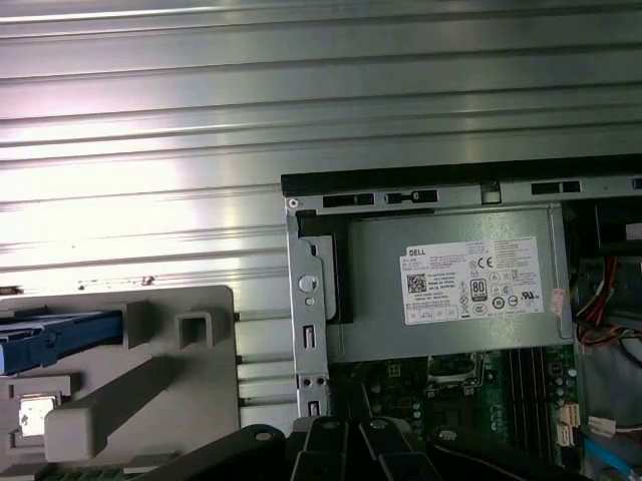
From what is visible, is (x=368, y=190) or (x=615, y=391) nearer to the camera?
(x=368, y=190)

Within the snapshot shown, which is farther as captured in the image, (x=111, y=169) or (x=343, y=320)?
(x=111, y=169)

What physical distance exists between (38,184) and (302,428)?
388 mm

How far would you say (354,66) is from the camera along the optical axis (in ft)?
1.264

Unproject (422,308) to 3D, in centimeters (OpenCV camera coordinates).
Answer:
(5.6, 3.4, 21.7)

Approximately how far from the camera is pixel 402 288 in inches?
8.53

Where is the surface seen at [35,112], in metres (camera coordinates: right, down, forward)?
(-0.275, -0.129, 0.378)

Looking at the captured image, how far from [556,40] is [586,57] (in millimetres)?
34

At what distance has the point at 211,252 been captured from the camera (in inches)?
14.80

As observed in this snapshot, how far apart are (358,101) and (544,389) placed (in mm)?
316

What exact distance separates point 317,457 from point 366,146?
1.076ft

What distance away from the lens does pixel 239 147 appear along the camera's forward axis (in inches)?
14.97

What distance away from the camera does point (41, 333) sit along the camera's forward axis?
23.5 cm

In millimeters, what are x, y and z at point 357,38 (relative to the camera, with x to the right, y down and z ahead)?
(36, -204, 387)

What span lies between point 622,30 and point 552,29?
0.231ft

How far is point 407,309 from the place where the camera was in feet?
0.710

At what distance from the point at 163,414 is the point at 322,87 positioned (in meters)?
0.342

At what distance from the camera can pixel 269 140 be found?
0.381m

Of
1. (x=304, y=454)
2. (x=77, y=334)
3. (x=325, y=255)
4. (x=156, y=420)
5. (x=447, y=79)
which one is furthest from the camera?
(x=447, y=79)

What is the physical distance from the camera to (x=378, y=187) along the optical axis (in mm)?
209

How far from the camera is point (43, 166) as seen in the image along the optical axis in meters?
0.376

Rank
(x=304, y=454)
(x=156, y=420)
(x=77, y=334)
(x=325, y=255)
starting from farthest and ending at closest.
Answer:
(x=156, y=420)
(x=77, y=334)
(x=325, y=255)
(x=304, y=454)
